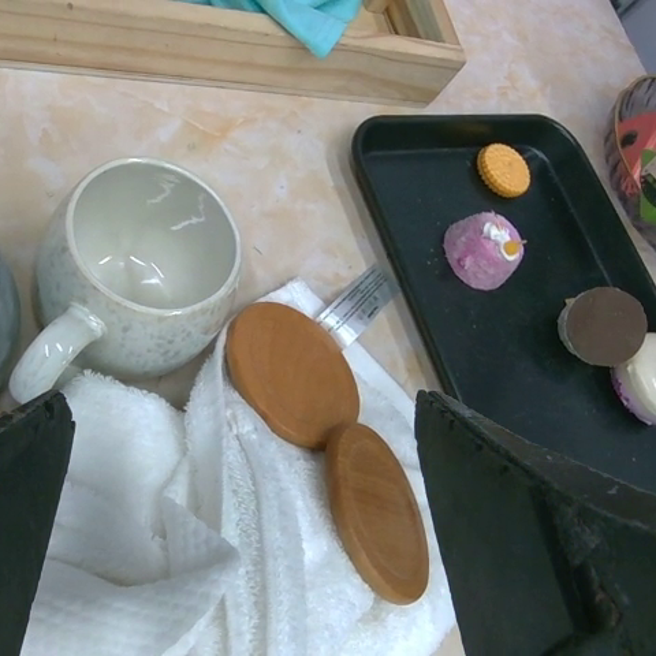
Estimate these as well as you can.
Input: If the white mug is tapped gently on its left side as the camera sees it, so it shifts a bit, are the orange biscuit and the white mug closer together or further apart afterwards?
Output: Closer together.
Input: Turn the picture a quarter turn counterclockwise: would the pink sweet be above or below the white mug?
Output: Above.
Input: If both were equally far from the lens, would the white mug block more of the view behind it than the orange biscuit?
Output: Yes.
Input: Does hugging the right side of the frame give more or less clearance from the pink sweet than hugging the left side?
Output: Less.
